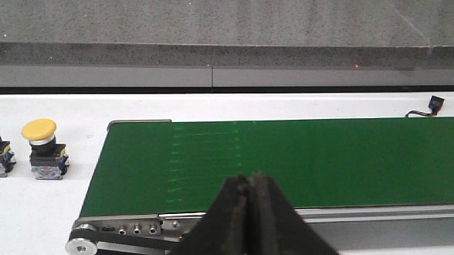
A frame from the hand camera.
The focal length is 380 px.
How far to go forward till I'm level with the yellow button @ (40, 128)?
The axial distance from the jaws to the yellow button @ (40, 128) is 334 mm.
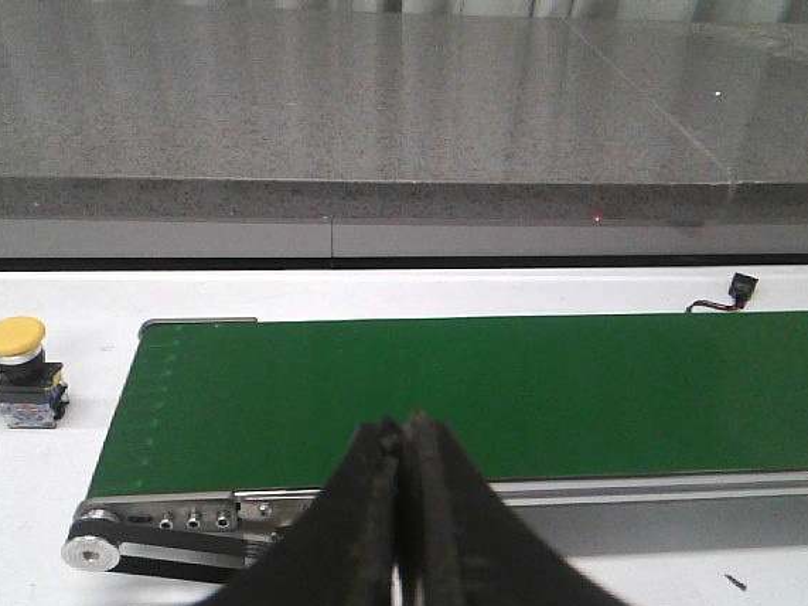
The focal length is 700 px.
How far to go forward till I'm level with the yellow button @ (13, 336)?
The axial distance from the jaws to the yellow button @ (13, 336) is 330 mm.
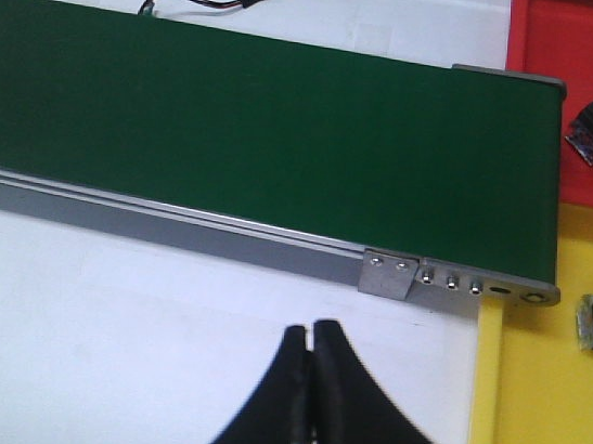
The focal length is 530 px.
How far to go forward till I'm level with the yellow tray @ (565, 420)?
The axial distance from the jaws to the yellow tray @ (565, 420) is 165 mm.
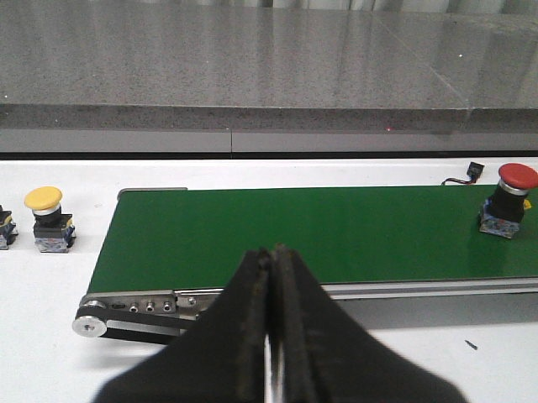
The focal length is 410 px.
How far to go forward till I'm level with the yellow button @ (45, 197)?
The axial distance from the jaws to the yellow button @ (45, 197) is 333 mm.
